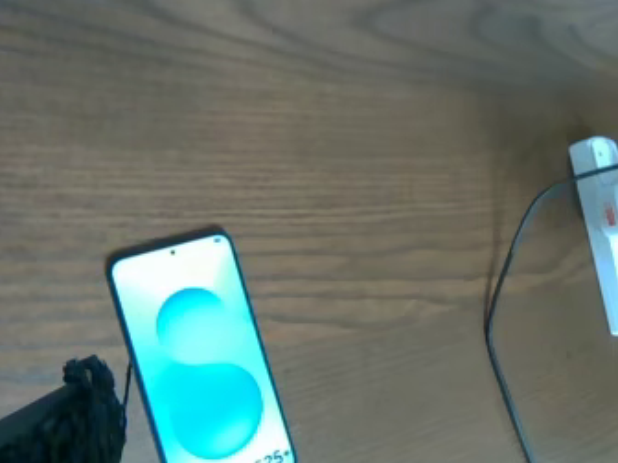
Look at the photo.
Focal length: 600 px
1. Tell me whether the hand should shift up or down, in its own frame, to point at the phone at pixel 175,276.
To aim directly at the phone at pixel 175,276, the end effector must shift, in its own frame, down.
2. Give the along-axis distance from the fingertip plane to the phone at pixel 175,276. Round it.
The axial distance from the jaws to the phone at pixel 175,276 is 23 cm.
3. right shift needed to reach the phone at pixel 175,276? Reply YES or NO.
NO
